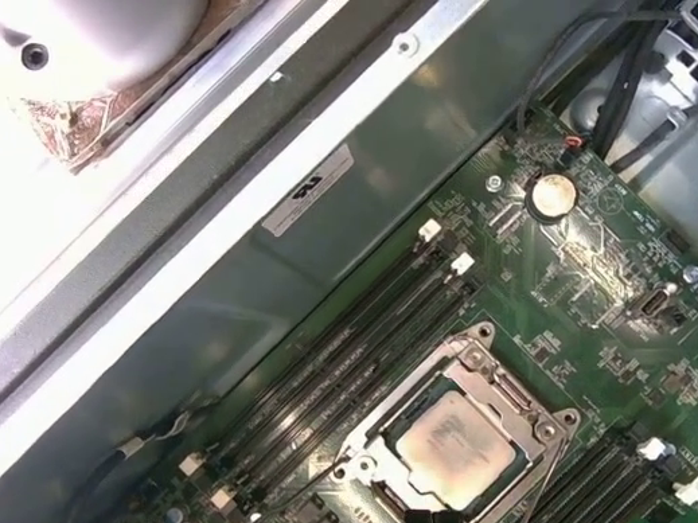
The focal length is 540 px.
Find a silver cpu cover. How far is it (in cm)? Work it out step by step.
Pixel: (461, 440)
Edges: (394, 389), (512, 509)
Size in the image = √((512 − 394)² + (509 − 389)²) = 168 px
Physical size ≈ 7.6 cm
Depth = focal length × physical size ÷ size in the image = 540 × 7.6 ÷ 168 = 24.4 cm
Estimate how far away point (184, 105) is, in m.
0.281
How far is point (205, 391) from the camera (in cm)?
23.6
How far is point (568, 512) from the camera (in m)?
0.241
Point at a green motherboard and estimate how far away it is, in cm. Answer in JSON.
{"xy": [616, 328], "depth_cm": 24.6}
